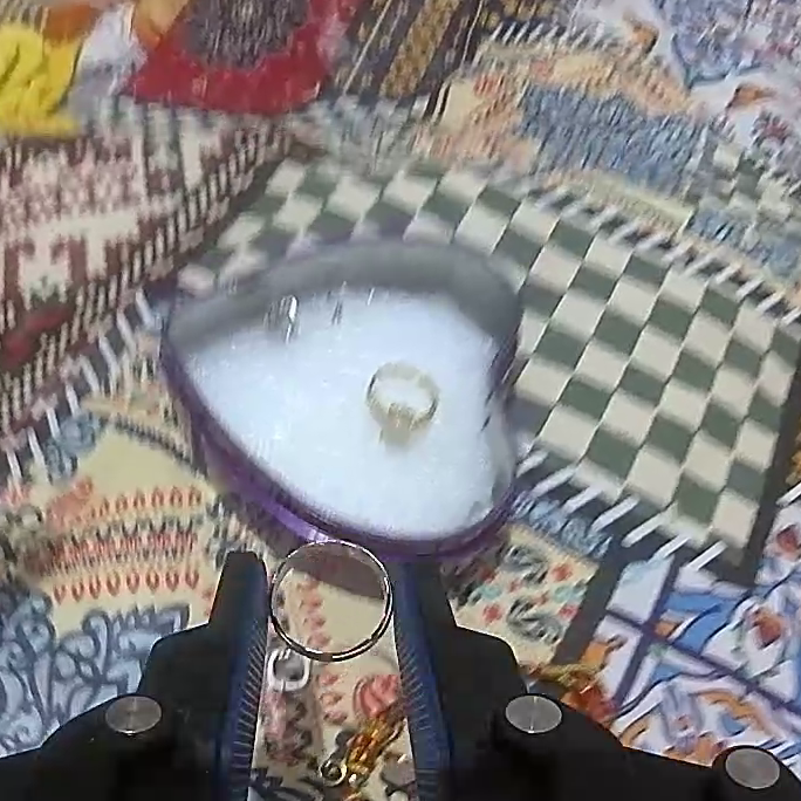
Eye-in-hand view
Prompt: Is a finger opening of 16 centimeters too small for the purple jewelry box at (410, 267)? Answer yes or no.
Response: no

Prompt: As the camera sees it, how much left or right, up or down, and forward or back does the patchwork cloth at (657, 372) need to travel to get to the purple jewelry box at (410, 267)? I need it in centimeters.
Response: left 8.2 centimeters, up 3.2 centimeters and forward 0.1 centimeters

